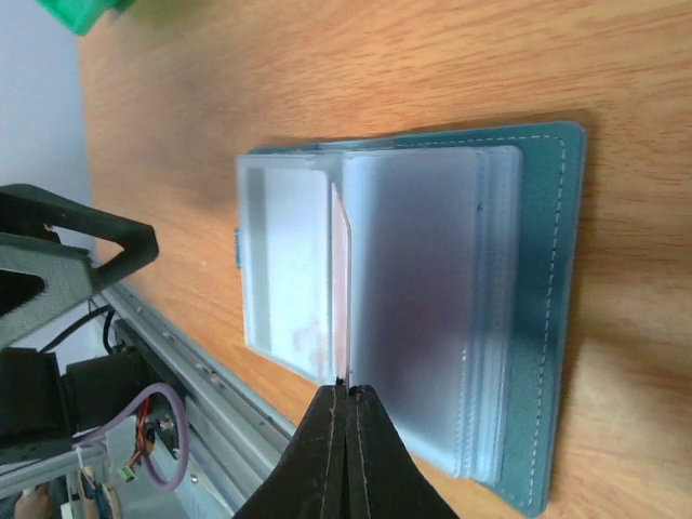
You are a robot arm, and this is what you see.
distance from the spot at pixel column 236, row 144 to the spot at pixel column 458, row 81? Give it in inches.
=> 5.6
How far is the spot at pixel column 678, row 184 from where the picture was taken? Give it in inches.
=> 3.4
Say how much deeper the spot at pixel column 236, row 144 sits than the spot at pixel column 611, row 480. Give it in inches.
=> 5.0
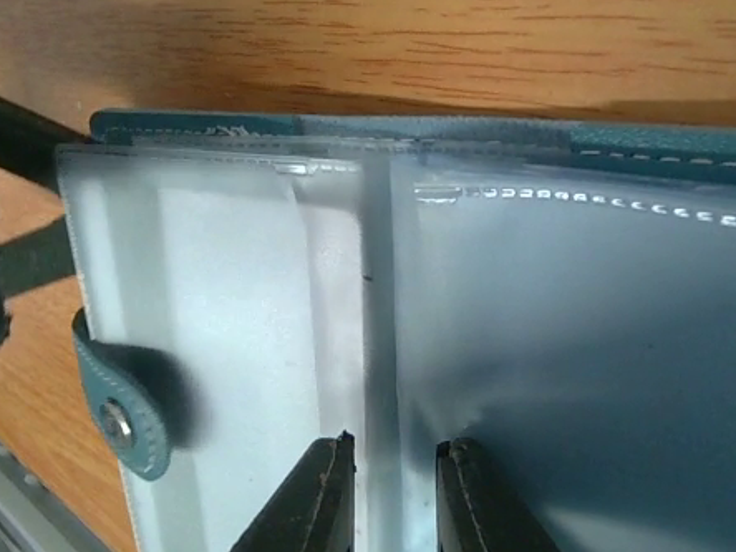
distance from the spot at pixel column 264, row 40 to the spot at pixel column 378, row 430? Give it in inches.
=> 2.6
How far is the spot at pixel column 125, row 55 from where the picture was taken? Give it in inches.
=> 5.3
Say how much deeper the spot at pixel column 378, row 430 sits than the spot at pixel column 620, row 332. Give it in inches.
=> 1.1
